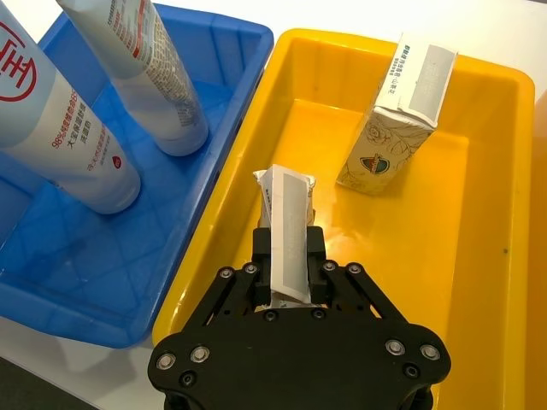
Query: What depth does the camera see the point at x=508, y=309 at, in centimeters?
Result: Maybe 16.7 cm.
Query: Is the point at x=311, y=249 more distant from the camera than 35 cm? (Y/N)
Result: N
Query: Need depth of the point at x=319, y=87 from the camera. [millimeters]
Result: 277 mm.
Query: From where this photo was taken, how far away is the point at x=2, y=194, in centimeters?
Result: Around 25.1 cm.
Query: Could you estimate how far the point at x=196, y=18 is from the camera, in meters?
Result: The camera is 0.251 m from the point at x=196, y=18.
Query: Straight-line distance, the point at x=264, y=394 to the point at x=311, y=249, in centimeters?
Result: Close to 7.2 cm.
